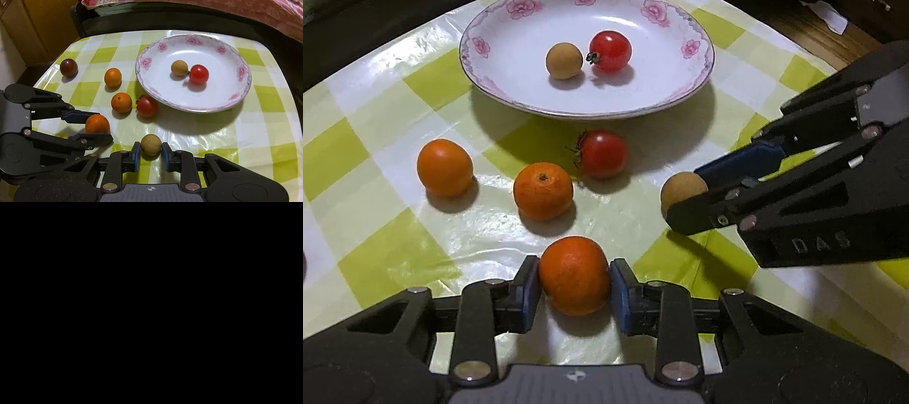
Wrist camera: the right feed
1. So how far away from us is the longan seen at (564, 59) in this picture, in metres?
0.23
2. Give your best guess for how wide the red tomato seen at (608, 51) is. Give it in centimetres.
3
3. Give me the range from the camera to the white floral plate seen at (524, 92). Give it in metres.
0.23
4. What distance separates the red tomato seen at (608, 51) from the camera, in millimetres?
232
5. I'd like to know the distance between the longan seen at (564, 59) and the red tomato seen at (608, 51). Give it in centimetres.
3
